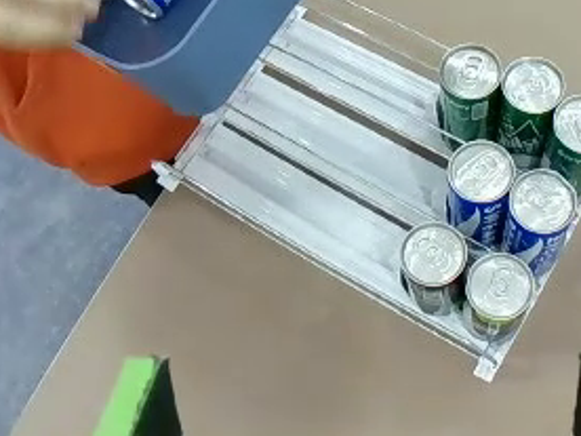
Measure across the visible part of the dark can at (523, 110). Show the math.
Real span ≈ 4.0 cm
Edges: (502, 103), (550, 119)
Span in the image = √((550 − 502)² + (119 − 103)²) = 51 px
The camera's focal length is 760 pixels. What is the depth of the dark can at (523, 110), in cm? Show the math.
Depth = focal length × real span / span in the image = 760 × 4.0 / 51 = 59.6 cm
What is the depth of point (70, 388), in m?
0.668
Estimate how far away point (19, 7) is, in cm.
43.9
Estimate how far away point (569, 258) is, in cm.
68.2
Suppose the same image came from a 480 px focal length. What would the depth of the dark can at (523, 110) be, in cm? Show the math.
Depth = focal length × real span / span in the image = 480 × 4.0 / 51 = 37.6 cm
